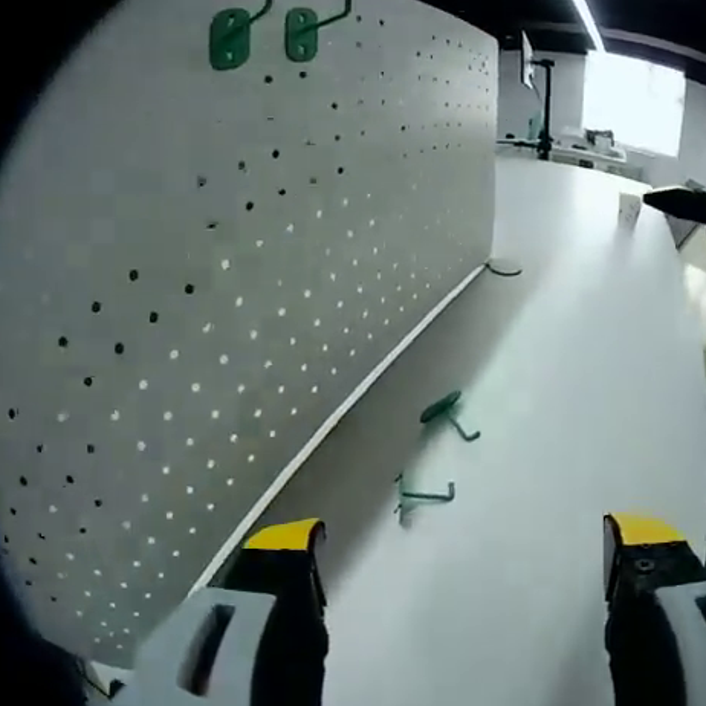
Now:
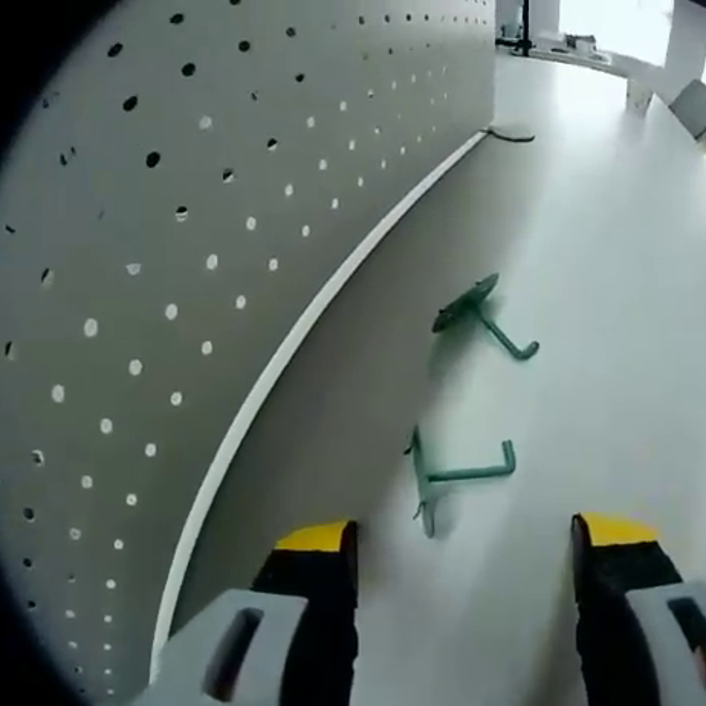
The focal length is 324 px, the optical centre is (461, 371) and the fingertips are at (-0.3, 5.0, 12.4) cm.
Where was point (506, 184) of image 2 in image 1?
[489, 319]
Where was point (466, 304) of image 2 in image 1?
[440, 409]
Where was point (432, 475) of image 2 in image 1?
[406, 492]
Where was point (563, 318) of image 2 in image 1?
[510, 417]
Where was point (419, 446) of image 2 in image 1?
[402, 479]
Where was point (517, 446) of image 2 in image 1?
[457, 486]
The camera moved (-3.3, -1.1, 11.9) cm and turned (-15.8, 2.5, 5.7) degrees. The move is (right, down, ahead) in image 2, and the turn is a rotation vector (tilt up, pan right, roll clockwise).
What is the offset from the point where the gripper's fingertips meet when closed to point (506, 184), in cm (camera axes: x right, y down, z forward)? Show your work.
Match in image 1: (489, 319)
Lens distortion: too large to triangulate
Estimated depth ≈ 24.4 cm
Right of the camera ≈ 3.9 cm
Down from the camera ≈ -16.1 cm
From the fingertips = (right, down, depth) - fingertips = (3.9, -16.1, 24.4) - (-0.3, 5.0, 12.4) = (4.2, -21.1, 12.0) cm
Between the fingers? no
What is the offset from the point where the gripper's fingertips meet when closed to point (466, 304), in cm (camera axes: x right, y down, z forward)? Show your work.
Match in image 1: (440, 409)
Lens distortion: small
With the camera's turn undone = (440, 409) rotated by (15.8, -2.5, -5.7) degrees = (425, 322)
Disparity in x = 425 - 466 = -41 px
Pixels from centre = 425 - 461 = -36 px
Depth = (focal length · move right - pixels from centre · move ahead) / disparity = (324 · (-3.3) - (-36) · 11.9) / (-41) = (-1069.2 - (-428.4)) / (-41) = -640.8 / (-41) = 15.6 cm
Right of the camera = (x - centre x) · depth / focal length = (466 - 461) · 15.6 / 324 = 0.2 cm
Down from the camera = (y - centre y) · depth / focal length = (304 - 371) · 15.6 / 324 = -3.2 cm
From the fingertips = (right, down, depth) - fingertips = (0.2, -3.2, 15.6) - (-0.3, 5.0, 12.4) = (0.5, -8.2, 3.2) cm
Between the fingers? no
